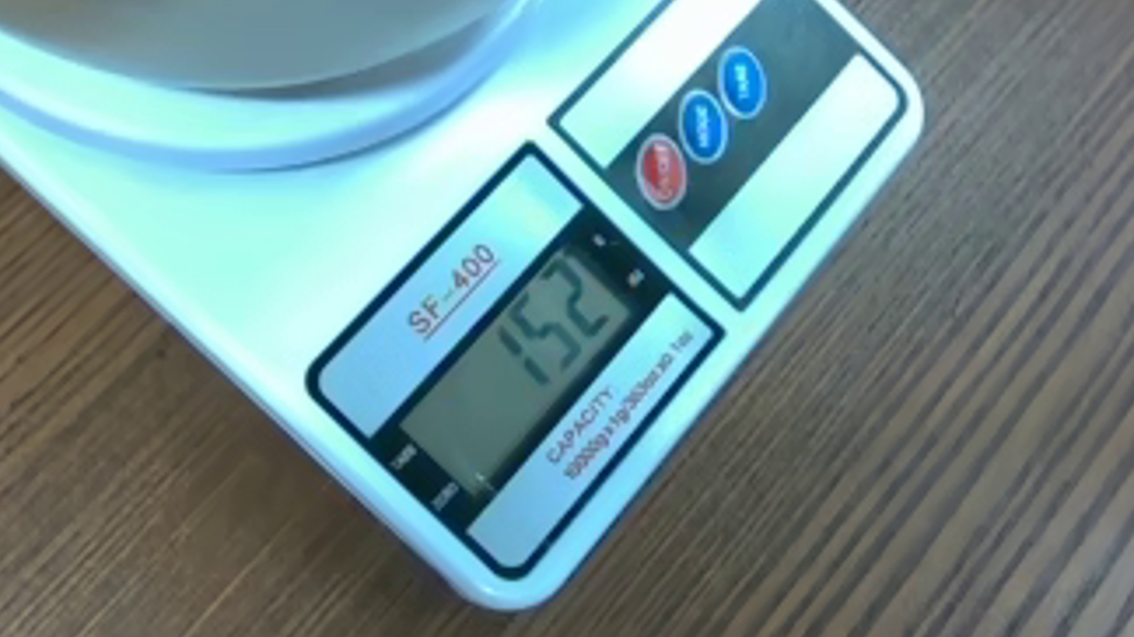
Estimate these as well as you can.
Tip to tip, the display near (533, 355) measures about 5.0 centimetres.
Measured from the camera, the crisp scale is 22.3 centimetres away.
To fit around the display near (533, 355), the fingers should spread 2.1 centimetres.
